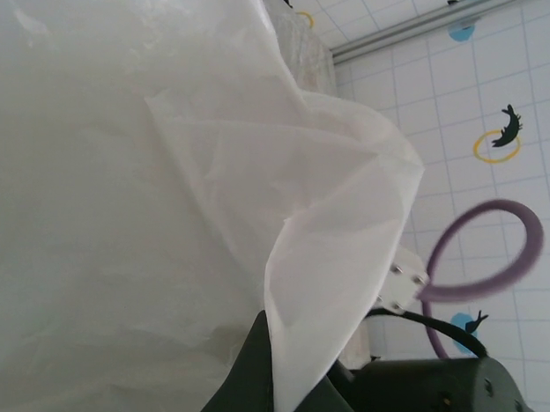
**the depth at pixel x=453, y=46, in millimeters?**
Approximately 732 millimeters.

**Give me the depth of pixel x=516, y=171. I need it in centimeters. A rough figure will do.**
Around 68 centimeters.

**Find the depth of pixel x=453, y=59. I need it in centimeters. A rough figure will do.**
Its depth is about 73 centimeters.

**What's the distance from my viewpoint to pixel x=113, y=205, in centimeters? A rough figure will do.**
It's roughly 23 centimeters from the lens.

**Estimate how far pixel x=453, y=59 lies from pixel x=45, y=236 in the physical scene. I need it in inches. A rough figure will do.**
roughly 32 inches

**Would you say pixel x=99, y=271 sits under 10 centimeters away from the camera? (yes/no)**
no

